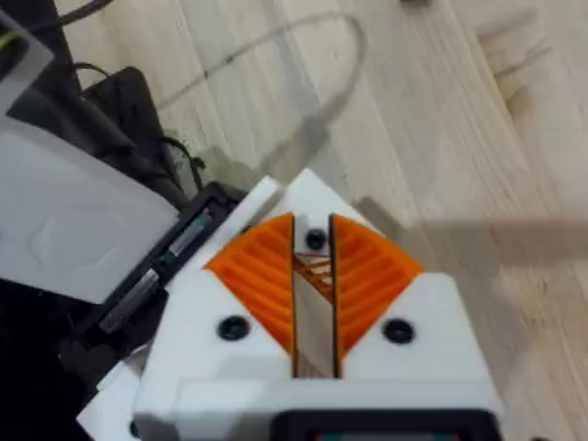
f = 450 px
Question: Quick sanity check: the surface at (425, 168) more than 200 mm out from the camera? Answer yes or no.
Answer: yes

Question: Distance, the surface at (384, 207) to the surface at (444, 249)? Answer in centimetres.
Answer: roughly 5.9 cm

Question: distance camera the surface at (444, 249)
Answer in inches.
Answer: Its depth is about 14.1 in.

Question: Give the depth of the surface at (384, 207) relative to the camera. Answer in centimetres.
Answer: Estimated at 37.2 cm.

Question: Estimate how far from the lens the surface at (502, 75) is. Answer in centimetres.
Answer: Estimated at 34.7 cm.

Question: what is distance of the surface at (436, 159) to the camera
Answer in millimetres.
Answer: Close to 361 mm.

